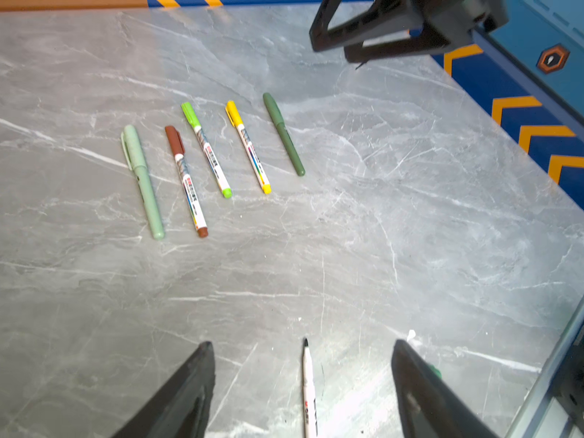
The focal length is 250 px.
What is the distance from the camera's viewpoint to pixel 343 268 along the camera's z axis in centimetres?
27.8

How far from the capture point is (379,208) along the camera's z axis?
1.072 ft

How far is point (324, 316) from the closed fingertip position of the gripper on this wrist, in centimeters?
16.4

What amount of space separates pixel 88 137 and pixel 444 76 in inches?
25.61

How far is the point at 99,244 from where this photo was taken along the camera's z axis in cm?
23.9

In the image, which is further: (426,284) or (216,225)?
(426,284)

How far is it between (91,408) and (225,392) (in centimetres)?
9.4

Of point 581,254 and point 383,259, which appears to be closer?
point 383,259

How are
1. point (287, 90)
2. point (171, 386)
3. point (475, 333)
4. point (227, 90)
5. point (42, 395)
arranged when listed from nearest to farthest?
point (171, 386) < point (42, 395) < point (475, 333) < point (227, 90) < point (287, 90)

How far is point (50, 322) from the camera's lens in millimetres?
208

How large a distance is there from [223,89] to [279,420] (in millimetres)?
377

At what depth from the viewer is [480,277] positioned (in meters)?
0.312

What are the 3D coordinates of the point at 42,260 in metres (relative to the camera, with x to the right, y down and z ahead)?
(-0.215, 0.033, 0.225)

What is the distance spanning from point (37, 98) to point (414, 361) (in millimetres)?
427

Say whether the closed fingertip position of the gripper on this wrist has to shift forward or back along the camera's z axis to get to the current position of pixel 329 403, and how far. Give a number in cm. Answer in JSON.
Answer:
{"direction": "forward", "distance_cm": 12.4}

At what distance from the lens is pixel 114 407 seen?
0.193 m

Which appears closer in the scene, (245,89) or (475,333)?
(475,333)

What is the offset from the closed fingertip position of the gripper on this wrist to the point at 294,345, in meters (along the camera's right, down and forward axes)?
(-0.003, 0.063, 0.139)

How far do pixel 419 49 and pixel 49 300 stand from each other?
0.345 meters

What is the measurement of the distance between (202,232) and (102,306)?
9.8 cm

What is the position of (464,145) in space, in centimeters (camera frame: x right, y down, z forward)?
(31.8, -12.7, 43.1)

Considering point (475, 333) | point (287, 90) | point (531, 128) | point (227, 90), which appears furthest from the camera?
point (531, 128)

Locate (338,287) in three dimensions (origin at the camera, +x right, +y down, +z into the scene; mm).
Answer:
(51, 70, 268)

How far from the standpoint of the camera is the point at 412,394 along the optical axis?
80mm

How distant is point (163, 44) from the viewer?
1.232 feet

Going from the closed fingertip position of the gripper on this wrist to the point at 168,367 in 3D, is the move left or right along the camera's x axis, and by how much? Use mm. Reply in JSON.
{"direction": "left", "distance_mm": 106}

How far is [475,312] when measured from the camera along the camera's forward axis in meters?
0.289
